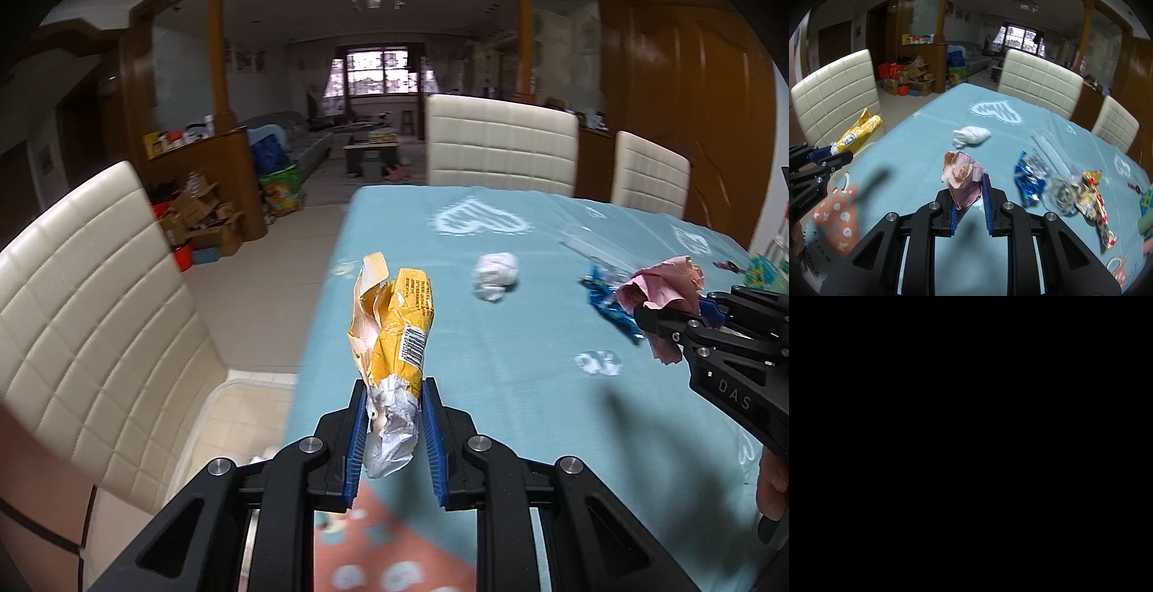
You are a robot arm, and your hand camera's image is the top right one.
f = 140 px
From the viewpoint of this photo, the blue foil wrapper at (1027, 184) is 8.5 inches away.
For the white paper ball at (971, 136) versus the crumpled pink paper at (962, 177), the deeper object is the white paper ball.
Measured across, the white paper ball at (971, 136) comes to 1.6 inches.
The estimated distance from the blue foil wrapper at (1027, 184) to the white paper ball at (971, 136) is 5.6 inches.
